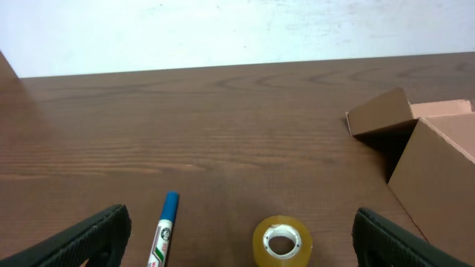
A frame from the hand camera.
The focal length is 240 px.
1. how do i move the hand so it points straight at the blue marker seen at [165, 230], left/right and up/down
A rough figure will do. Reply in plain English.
In its own frame, the gripper should go toward the blue marker seen at [165, 230] by 3 in to the left and 5 in down.
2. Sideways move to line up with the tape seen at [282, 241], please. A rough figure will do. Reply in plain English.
To line the gripper up with the tape seen at [282, 241], it needs to move 2 in to the right.
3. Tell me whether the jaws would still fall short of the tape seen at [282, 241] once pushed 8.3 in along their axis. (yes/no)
No
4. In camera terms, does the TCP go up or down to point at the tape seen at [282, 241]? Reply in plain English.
Per the wrist feed, pointing the jaws at the tape seen at [282, 241] needs a move down.
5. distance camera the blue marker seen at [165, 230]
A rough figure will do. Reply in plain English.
The blue marker seen at [165, 230] is at a depth of 10 in.
